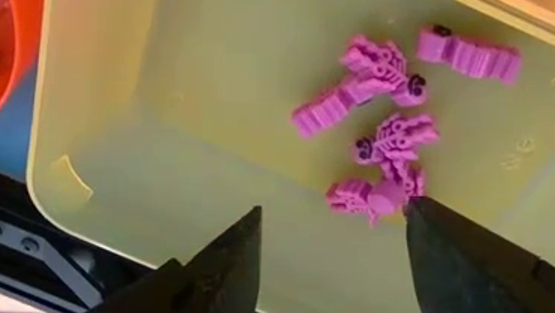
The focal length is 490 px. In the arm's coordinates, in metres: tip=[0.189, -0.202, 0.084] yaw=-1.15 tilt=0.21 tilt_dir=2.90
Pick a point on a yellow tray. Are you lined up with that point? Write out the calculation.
Yellow tray: at (169, 41)
Going straight down, the gripper lands at: (336, 69)
Gap right in the image ≈ -0.068 m
Gap up in the image ≈ 0.007 m
Image right, in the arm's axes = (cos(yaw), sin(yaw)) = (cos(-1.15), sin(-1.15)) = (0.408, -0.913)
Image up, in the arm's axes = (-sin(yaw), cos(yaw)) = (0.913, 0.408)
Move = gap right * image right + gap up * image up = -0.068 * (0.408, -0.913) + 0.007 * (0.913, 0.408) = (-0.021, 0.065) m
Goal = tip + move = (0.189, -0.202) + (-0.021, 0.065) = (0.168, -0.137) m
Distance to move = sqrt((-0.021)^2 + 0.065^2) = 0.068 m
Lined up (within 0.02 m)? 0.068 >= 0.02, so no
